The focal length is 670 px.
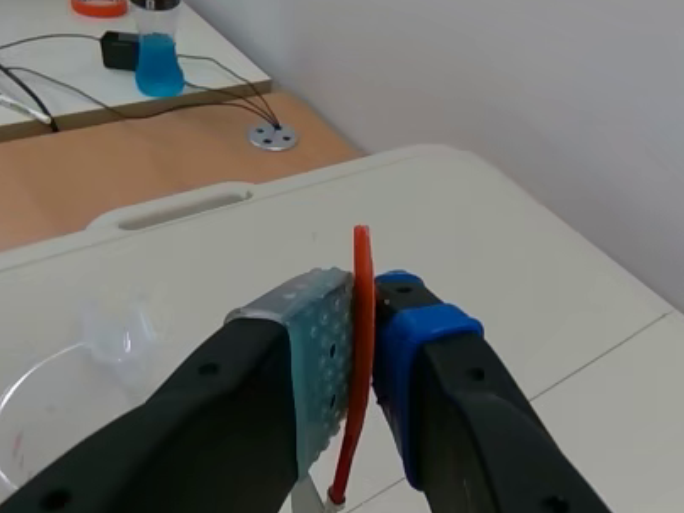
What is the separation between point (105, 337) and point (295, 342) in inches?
13.45

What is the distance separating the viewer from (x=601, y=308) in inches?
18.94

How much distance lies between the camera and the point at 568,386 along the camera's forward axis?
421mm

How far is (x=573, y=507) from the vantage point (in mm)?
62

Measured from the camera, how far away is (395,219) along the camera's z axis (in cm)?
53.8

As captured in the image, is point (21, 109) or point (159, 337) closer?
point (159, 337)

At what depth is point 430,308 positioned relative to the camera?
0.11 meters

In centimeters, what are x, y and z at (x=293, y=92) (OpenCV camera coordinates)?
(-7.7, -27.3, 113.2)

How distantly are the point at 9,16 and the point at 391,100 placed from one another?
0.70 metres

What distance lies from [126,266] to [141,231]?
1.45 inches

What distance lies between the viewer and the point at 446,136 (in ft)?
2.82

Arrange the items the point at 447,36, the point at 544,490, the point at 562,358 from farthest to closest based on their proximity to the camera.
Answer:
the point at 447,36 → the point at 562,358 → the point at 544,490

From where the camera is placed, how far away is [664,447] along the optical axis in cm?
38.9

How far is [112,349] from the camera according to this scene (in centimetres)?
41.0

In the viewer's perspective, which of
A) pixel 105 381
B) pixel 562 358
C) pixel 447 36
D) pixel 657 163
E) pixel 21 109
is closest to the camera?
pixel 105 381

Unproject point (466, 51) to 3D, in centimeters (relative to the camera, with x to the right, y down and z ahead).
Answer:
(14.8, -24.3, 78.4)

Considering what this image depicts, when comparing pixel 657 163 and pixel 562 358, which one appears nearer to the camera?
pixel 562 358

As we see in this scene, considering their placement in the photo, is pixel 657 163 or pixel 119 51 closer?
pixel 657 163

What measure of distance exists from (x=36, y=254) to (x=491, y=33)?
529 mm

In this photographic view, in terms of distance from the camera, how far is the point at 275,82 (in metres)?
1.17

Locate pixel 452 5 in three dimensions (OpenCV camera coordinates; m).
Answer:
(0.131, -0.296, 0.781)

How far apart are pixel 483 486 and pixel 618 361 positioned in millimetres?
418

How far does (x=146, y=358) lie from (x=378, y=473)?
15.4cm
